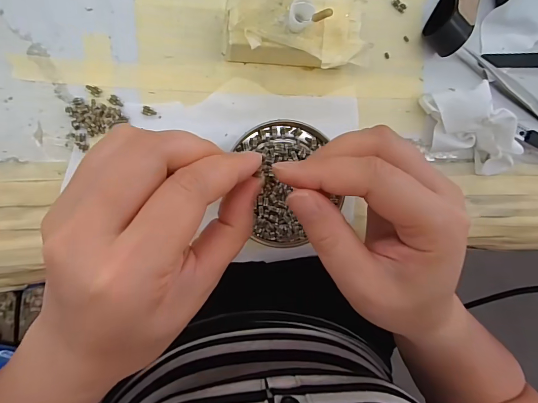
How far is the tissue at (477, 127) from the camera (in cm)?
24.5
